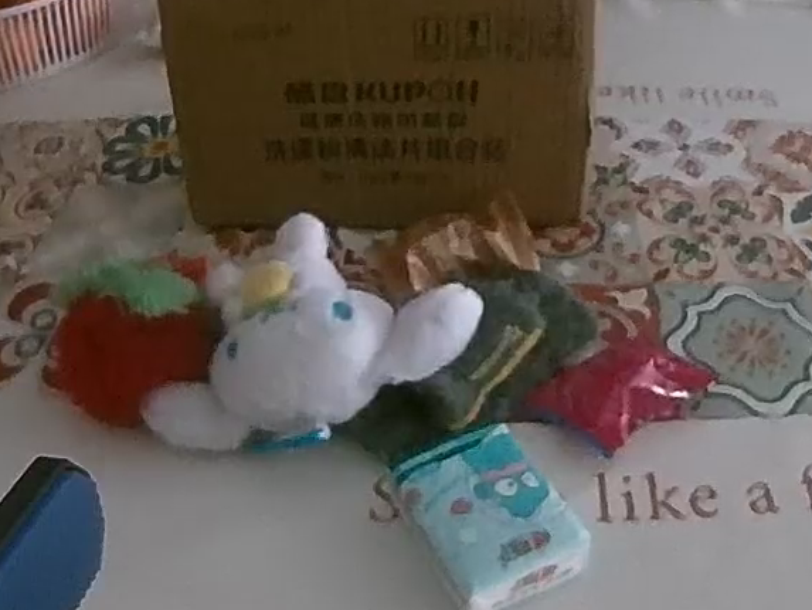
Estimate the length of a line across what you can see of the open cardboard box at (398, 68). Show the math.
Physical span ≈ 23.0 cm
Endpoints: (166, 73), (595, 65)
Apparent span = √((595 − 166)² + (73 − 65)²) = 429 px
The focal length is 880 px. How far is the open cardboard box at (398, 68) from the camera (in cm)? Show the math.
Depth = focal length × physical span / apparent span = 880 × 23.0 / 429 = 47.2 cm
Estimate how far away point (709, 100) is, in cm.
64.5
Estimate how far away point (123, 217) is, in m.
0.528
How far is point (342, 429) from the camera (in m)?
0.382
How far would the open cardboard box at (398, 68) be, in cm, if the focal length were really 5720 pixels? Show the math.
Depth = focal length × physical span / apparent span = 5720 × 23.0 / 429 = 306.7 cm
